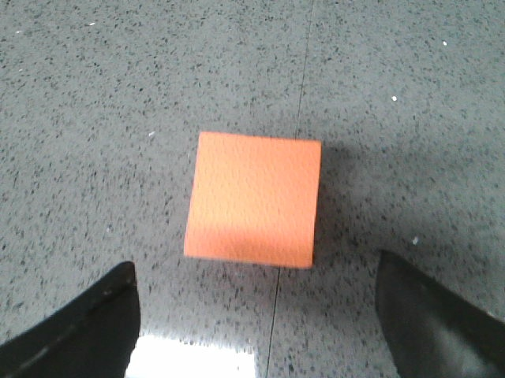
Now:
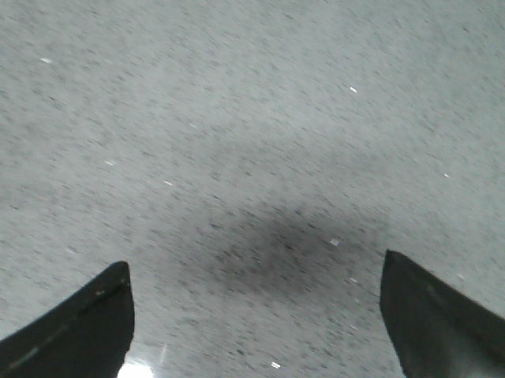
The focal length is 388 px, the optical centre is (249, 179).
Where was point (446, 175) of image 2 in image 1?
out of view
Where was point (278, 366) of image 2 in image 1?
out of view
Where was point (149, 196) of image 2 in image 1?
[189, 172]
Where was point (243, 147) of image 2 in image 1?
[302, 118]
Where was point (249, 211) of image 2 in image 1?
hidden
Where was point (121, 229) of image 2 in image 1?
[157, 208]
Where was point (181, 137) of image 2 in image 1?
[229, 106]
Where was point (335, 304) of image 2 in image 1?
hidden
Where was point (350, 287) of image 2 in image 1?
hidden
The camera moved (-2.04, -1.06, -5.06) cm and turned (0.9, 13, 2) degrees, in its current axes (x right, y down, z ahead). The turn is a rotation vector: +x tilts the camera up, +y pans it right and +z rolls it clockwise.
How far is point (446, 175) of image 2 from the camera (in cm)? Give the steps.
Same point in image 1: out of view, so can't triangulate
Estimated depth ≈ 33.1 cm
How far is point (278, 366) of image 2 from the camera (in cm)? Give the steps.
Same point in image 1: out of view, so can't triangulate
Estimated depth ≈ 27.0 cm
